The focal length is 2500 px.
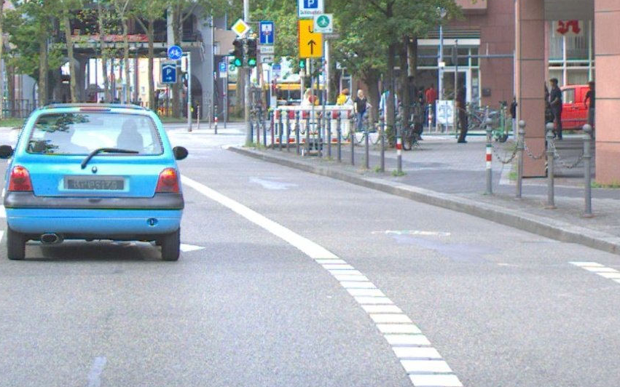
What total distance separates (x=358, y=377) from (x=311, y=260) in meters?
9.13

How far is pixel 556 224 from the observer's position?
93.6ft

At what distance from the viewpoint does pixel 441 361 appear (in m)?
14.2

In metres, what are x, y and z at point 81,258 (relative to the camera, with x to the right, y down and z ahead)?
(-2.06, 0.58, 22.37)

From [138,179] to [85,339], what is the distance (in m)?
6.13

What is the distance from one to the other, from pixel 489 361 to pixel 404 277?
5.99 m

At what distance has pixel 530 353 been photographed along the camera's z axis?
1473 cm

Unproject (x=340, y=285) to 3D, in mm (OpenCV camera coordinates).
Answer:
(238, 710, 19396)

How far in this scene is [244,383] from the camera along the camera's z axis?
13065mm

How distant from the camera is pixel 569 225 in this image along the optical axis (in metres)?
27.8

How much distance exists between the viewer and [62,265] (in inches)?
843

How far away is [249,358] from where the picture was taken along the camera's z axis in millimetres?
14471

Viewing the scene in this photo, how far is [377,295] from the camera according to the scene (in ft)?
61.3

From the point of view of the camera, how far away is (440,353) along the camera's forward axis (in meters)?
14.7

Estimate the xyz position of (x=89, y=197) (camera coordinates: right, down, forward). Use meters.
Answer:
(-1.87, 0.04, 21.15)
